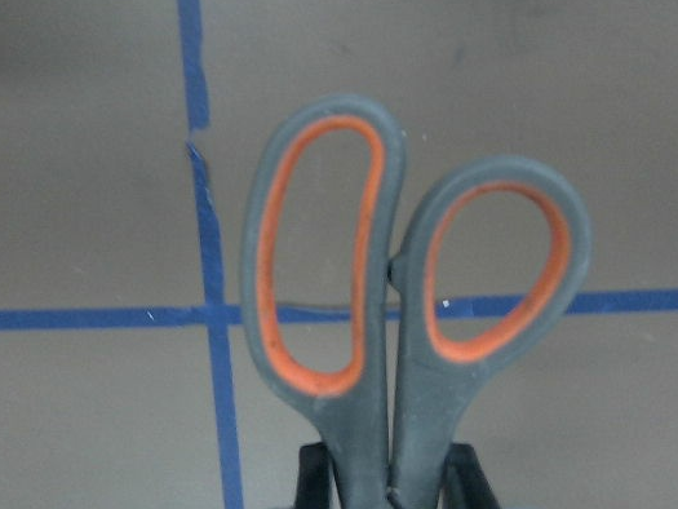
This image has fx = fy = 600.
(1) distance from camera to the point at 315,261?
Solution: approx. 27.4cm
(2) distance from camera to the point at 572,163?
Solution: approx. 25.8cm
(3) distance from camera to the point at 131,242?
Solution: approx. 27.9cm
(4) distance from camera to the point at 85,389?
Solution: approx. 29.2cm
(5) distance from camera to the point at 346,467?
Solution: approx. 14.7cm
(6) distance from camera to the point at 572,186?
Solution: approx. 25.6cm
